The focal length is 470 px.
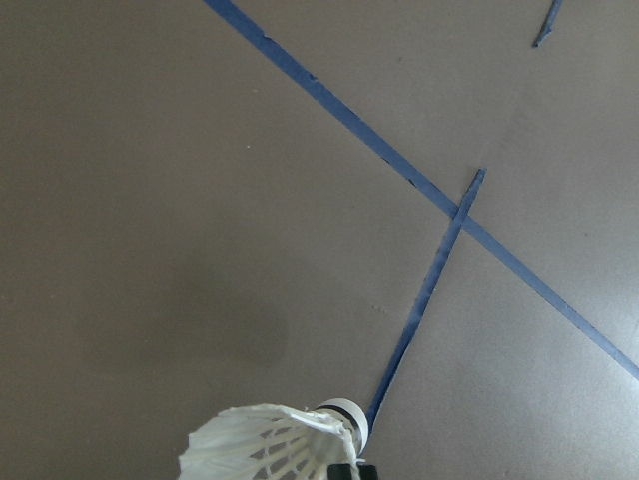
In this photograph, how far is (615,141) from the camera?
1.359ft

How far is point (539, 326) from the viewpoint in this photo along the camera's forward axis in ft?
1.196

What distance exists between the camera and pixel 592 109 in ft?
1.296

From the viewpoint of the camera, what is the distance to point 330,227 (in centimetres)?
26.5

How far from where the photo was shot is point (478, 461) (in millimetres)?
332

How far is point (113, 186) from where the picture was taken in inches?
8.14

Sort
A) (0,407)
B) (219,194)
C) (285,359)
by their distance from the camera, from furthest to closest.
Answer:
1. (285,359)
2. (219,194)
3. (0,407)

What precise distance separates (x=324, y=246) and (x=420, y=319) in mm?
86

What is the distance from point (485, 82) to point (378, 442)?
0.250m

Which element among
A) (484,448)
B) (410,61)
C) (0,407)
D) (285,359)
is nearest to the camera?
(0,407)

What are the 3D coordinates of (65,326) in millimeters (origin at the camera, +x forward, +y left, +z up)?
(199, 108, -33)

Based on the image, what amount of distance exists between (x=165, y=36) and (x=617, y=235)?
40.4 cm

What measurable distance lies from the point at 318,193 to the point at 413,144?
77mm

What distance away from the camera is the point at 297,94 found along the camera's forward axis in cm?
25.2

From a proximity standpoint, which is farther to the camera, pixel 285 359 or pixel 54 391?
pixel 285 359

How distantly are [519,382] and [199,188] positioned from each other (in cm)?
27.6

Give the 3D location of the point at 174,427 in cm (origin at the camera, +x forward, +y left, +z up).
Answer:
(22.4, 6.9, -8.5)

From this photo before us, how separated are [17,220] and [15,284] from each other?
2.6 centimetres

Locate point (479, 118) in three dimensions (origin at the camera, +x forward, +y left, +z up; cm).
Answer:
(32.5, -11.1, 9.0)

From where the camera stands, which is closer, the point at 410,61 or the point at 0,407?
the point at 0,407

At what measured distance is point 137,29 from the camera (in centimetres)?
21.0

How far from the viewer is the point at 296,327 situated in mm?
255

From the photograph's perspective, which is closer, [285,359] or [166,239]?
[166,239]
